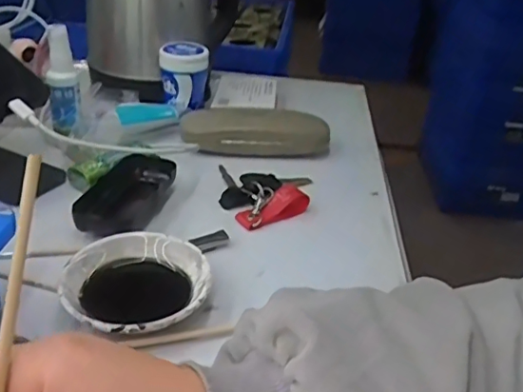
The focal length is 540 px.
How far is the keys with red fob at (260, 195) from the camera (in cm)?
49.0
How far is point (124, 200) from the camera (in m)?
0.445
